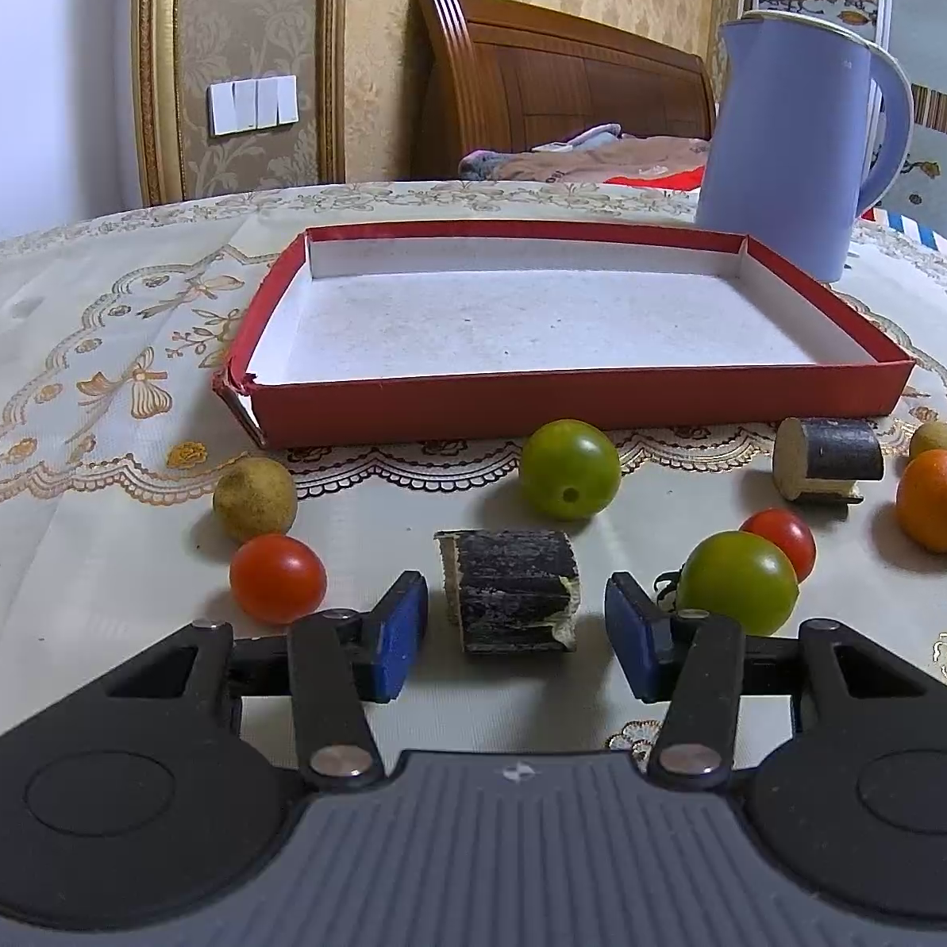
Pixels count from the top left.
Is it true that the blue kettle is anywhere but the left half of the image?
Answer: yes
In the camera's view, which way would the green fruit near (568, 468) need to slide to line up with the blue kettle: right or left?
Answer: right
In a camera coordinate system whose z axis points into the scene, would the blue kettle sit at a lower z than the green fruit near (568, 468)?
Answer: no
